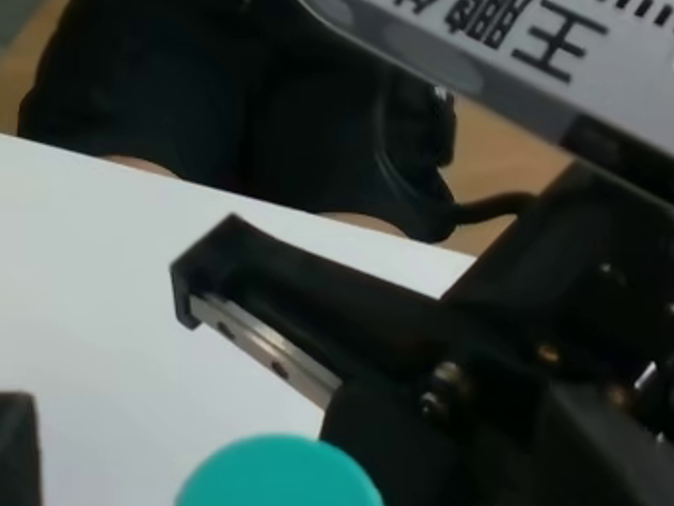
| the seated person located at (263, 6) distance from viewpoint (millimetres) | 965 |
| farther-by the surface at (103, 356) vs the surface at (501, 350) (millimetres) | 304 |
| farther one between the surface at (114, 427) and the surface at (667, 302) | surface at (114, 427) |
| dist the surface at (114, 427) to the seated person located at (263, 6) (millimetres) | 571 |
